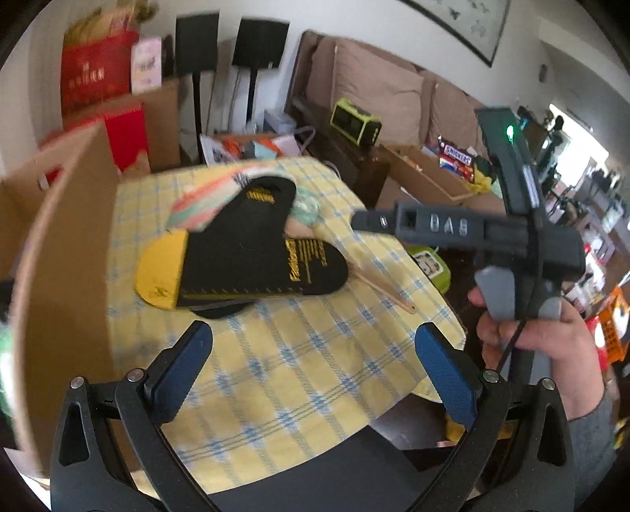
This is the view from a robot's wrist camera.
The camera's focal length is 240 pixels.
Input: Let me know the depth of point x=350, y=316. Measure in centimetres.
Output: about 22.9 cm
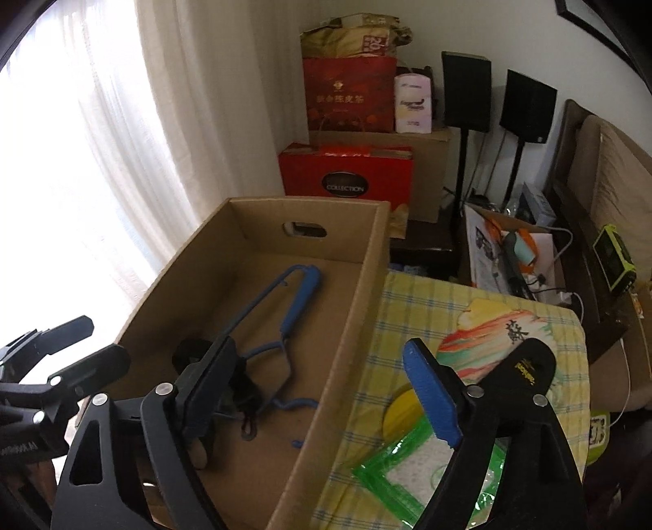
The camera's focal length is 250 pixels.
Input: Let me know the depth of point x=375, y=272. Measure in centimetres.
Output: about 21.3 cm
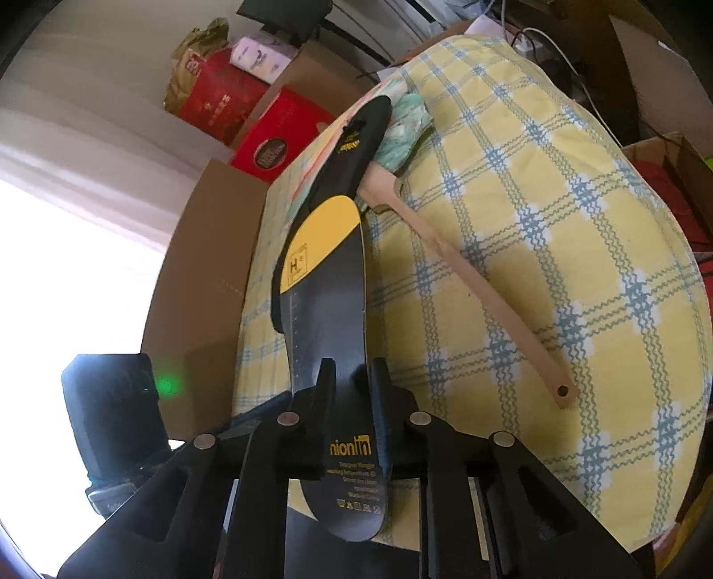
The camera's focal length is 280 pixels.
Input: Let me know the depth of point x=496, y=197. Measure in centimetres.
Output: about 11.1 cm
